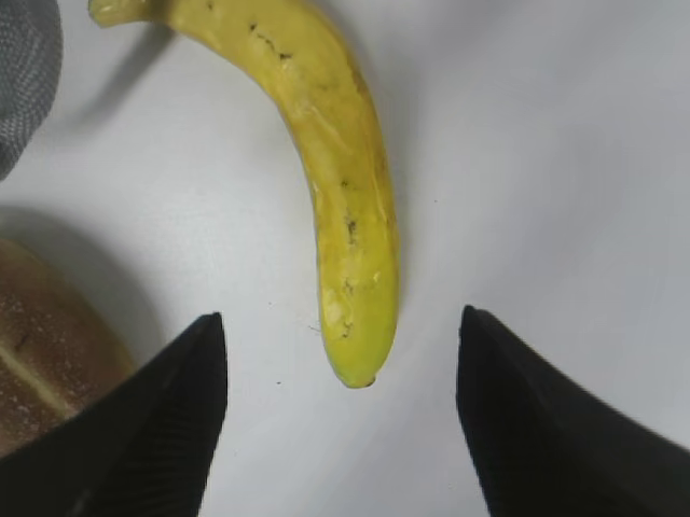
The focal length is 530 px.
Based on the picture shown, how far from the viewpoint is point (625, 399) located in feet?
0.878

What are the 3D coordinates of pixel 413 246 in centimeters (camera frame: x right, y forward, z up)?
(3.0, 24.2, -0.3)

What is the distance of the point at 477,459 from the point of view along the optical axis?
0.111 metres

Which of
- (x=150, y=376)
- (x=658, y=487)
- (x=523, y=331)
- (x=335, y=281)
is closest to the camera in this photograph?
(x=658, y=487)

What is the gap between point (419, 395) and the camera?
260 millimetres

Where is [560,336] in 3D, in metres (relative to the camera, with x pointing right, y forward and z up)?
(0.103, 0.257, -0.047)

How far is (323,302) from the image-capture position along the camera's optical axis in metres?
0.216

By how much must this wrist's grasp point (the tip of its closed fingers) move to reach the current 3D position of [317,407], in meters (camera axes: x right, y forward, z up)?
(-0.014, 0.138, -0.057)

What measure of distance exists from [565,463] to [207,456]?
0.223ft

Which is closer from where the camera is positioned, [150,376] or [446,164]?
[150,376]

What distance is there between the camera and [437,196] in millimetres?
237

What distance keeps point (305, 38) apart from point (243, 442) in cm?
19.0

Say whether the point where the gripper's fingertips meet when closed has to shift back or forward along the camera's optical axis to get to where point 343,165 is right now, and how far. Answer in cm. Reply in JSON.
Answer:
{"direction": "forward", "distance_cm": 7.2}

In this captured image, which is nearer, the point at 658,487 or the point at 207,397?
the point at 658,487

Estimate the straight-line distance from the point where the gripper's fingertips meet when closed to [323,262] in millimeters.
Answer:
91

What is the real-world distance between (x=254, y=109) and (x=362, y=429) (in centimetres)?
16.1

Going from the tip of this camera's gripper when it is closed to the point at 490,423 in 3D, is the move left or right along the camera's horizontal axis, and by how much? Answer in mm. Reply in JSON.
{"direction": "right", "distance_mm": 28}

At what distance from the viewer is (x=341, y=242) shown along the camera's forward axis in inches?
7.98

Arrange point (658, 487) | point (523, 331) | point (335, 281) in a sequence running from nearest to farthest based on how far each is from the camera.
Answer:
point (658, 487)
point (335, 281)
point (523, 331)

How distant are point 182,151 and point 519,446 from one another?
184 millimetres

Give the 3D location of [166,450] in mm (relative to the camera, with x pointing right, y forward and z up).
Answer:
(-28, 84, -33)

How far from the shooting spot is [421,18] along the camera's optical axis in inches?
8.64

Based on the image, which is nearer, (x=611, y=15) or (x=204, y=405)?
(x=204, y=405)

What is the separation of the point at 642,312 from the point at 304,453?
0.178 m

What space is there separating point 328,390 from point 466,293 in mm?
81

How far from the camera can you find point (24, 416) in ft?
0.612

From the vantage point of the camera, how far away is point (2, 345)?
7.20 inches
